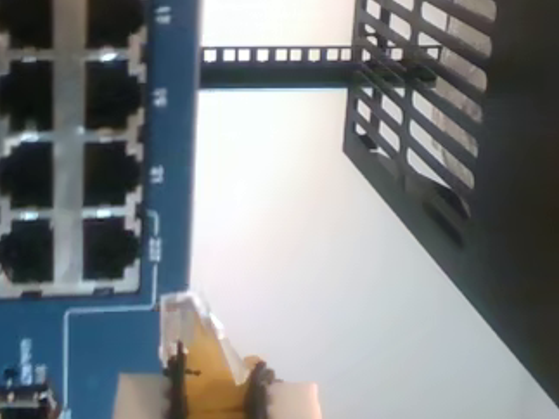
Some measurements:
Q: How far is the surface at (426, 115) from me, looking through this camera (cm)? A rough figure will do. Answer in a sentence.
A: From the lens, the surface at (426, 115) is about 51 centimetres away.
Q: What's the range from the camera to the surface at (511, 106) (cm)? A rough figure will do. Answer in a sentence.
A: The surface at (511, 106) has a depth from the camera of 41 centimetres.
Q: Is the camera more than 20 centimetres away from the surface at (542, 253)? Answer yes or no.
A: yes
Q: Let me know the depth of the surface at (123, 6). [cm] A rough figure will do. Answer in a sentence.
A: Relative to the camera, the surface at (123, 6) sits at a depth of 17 centimetres.
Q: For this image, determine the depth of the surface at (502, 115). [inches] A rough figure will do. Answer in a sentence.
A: The surface at (502, 115) is at a depth of 17 inches.
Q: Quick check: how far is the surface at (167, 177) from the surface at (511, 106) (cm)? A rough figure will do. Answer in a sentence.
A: Measured point to point, the surface at (167, 177) and the surface at (511, 106) are 26 centimetres apart.
